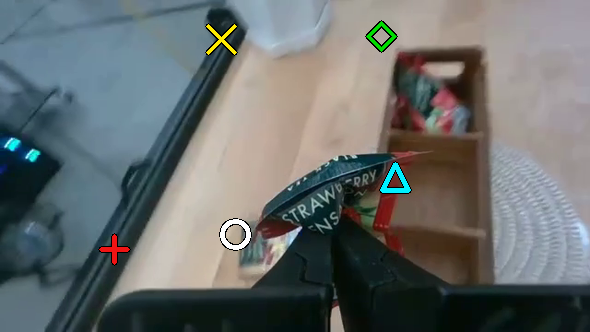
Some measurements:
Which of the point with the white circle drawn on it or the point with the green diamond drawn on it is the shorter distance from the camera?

the point with the white circle drawn on it

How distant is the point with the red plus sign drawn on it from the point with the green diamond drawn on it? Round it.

around 41 cm

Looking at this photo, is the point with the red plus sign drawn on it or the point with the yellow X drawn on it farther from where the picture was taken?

the point with the yellow X drawn on it

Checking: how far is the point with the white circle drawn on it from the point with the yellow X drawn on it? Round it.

around 38 cm

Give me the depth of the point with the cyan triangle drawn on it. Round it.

around 11 cm

